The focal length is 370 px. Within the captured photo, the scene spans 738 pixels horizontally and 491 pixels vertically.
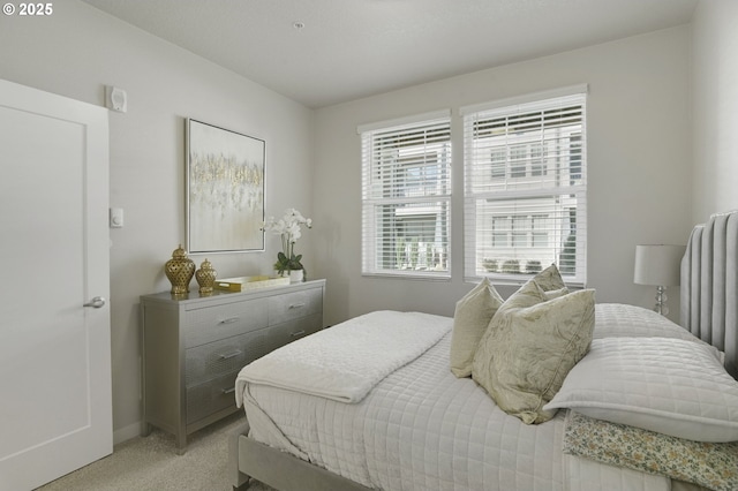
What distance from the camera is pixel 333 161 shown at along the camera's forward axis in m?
4.02

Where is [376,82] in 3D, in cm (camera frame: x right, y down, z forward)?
(7, -152, 343)

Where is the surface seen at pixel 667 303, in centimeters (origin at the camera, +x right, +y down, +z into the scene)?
(208, 41, 256)

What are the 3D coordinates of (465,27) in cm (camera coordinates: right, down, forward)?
(66, -150, 252)

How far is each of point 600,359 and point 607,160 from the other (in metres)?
2.07

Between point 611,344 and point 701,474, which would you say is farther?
point 611,344

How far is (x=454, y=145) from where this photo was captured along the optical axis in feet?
11.0

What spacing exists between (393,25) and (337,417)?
95.7 inches

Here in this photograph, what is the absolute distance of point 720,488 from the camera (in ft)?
3.10

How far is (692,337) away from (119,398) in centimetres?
322

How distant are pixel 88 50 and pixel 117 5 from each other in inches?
13.0

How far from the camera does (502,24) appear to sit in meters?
2.49

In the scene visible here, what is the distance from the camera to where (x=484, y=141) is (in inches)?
128

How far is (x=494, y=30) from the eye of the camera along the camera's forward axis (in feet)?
8.41

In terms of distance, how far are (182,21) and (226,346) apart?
2204 millimetres

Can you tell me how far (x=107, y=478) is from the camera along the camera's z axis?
1998 millimetres

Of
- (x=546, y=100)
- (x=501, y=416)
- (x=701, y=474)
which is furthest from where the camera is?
(x=546, y=100)

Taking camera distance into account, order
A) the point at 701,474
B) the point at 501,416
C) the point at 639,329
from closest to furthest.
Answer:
the point at 701,474, the point at 501,416, the point at 639,329

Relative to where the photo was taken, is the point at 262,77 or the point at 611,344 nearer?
the point at 611,344

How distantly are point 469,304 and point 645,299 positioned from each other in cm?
181

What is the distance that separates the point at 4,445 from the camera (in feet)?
5.89

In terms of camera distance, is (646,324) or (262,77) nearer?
(646,324)

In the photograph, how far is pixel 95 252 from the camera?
2.17m
